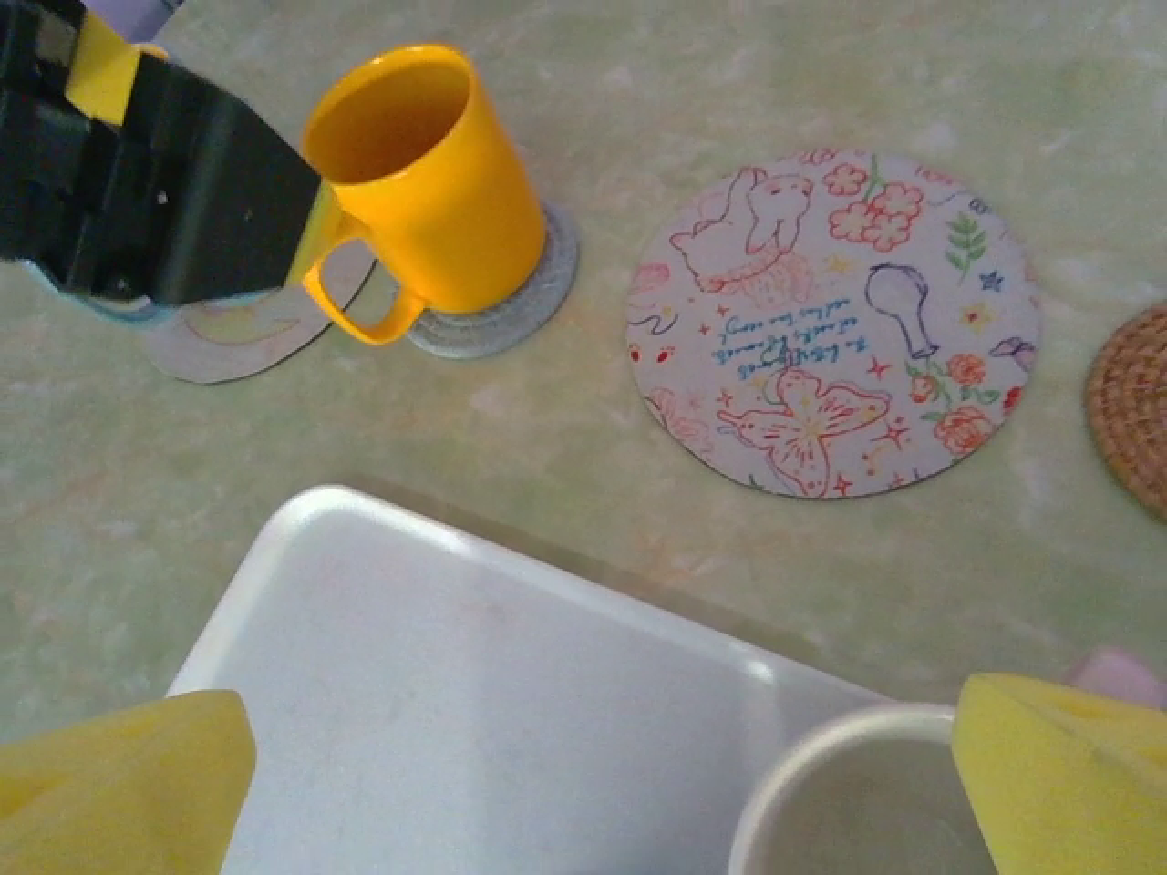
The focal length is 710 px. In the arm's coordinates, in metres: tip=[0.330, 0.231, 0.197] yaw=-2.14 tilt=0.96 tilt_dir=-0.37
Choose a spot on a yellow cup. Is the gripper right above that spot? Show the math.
Yellow cup: at (407, 144)
Where the gripper would land: (746, 782)
Gap right in the picture ≈ -0.114 m
Gap up in the picture ≈ 0.269 m
Picture right, in the arm's axes = (cos(yaw), sin(yaw)) = (cos(-2.14), sin(-2.14)) = (-0.539, -0.842)
Picture up, in the arm's axes = (-sin(yaw), cos(yaw)) = (0.842, -0.539)
Move = gap right × picture right + gap up × picture up = -0.114 × (-0.539, -0.842) + 0.269 × (0.842, -0.539) = (0.288, -0.049) m
Target = tip + move = (0.330, 0.231) + (0.288, -0.049) = (0.618, 0.182) m
Distance to move = √(0.288² + (-0.049)²) = 0.292 m
Lined up (within 0.02 m)? 0.292 ≥ 0.02, so no
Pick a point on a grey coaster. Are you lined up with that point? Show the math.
Grey coaster: at (487, 332)
Where the gripper would land: (746, 782)
Gap right in the picture ≈ -0.102 m
Gap up in the picture ≈ 0.207 m
Picture right, in the arm's axes = (cos(yaw), sin(yaw)) = (cos(-2.14), sin(-2.14)) = (-0.539, -0.842)
Picture up, in the arm's axes = (-sin(yaw), cos(yaw)) = (0.842, -0.539)
Move = gap right × picture right + gap up × picture up = -0.102 × (-0.539, -0.842) + 0.207 × (0.842, -0.539) = (0.229, -0.026) m
Target = tip + move = (0.330, 0.231) + (0.229, -0.026) = (0.559, 0.205) m
Distance to move = √(0.229² + (-0.026)²) = 0.230 m
Lined up (within 0.02 m)? 0.230 ≥ 0.02, so no
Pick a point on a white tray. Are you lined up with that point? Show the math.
White tray: at (467, 710)
Where the gripper would land: (746, 782)
Gap right in the picture ≈ -0.106 m
Gap up in the picture ≈ 0.030 m
Picture right, in the arm's axes = (cos(yaw), sin(yaw)) = (cos(-2.14), sin(-2.14)) = (-0.539, -0.842)
Picture up, in the arm's axes = (-sin(yaw), cos(yaw)) = (0.842, -0.539)
Move = gap right × picture right + gap up × picture up = -0.106 × (-0.539, -0.842) + 0.030 × (0.842, -0.539) = (0.082, 0.073) m
Target = tip + move = (0.330, 0.231) + (0.082, 0.073) = (0.412, 0.304) m
Distance to move = √(0.082² + 0.073²) = 0.110 m
Lined up (within 0.02 m)? 0.110 ≥ 0.02, so no
